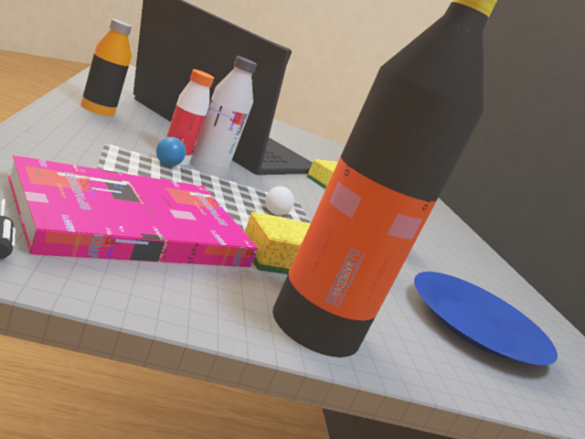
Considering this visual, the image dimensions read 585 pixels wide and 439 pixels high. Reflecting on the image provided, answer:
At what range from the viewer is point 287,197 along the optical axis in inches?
27.77

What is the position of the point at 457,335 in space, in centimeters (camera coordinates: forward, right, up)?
(60.2, 18.6, -13.0)

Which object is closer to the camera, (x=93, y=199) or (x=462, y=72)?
(x=462, y=72)

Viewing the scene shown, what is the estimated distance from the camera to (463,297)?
2.287 feet

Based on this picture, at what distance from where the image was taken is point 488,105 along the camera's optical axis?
46.98 inches

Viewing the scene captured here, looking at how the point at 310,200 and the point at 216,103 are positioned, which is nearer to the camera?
the point at 216,103

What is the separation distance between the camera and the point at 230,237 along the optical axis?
1.779 ft

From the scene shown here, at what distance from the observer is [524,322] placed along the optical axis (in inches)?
26.63

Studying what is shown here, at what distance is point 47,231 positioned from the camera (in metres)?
0.420

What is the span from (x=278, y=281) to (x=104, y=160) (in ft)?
0.917

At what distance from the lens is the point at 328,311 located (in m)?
0.443

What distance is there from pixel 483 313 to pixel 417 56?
40.8 centimetres

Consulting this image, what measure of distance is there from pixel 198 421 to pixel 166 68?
84.1 centimetres

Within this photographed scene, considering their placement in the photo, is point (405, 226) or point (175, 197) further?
point (175, 197)

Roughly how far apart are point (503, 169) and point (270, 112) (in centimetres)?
53.3

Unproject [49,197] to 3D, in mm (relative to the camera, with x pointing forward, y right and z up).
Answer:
(469, -213, 20)

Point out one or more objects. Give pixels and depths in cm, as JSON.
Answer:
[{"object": "ball", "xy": [280, 200], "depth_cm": 70.1}]

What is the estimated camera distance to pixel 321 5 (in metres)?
4.173
